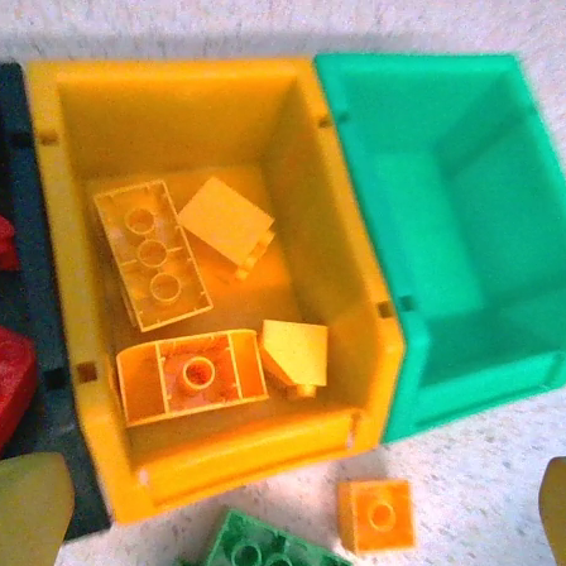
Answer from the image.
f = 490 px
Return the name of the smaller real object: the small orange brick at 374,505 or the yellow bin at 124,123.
the small orange brick

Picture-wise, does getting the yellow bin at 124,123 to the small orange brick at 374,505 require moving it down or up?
down

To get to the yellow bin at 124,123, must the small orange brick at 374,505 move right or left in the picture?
left

